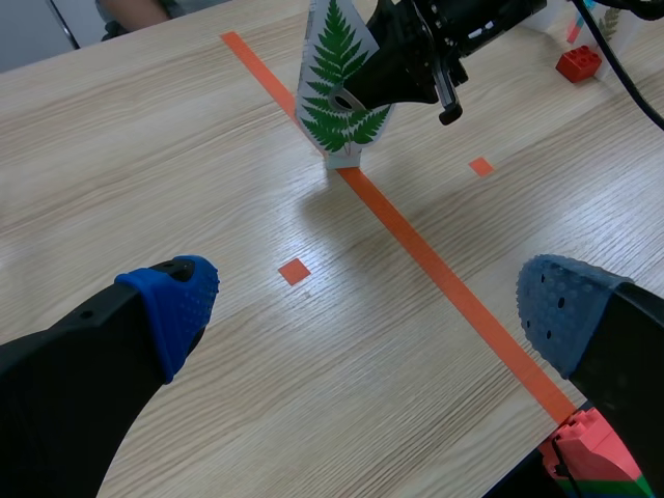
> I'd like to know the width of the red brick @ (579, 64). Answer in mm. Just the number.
44
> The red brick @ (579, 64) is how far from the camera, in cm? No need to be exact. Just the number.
47
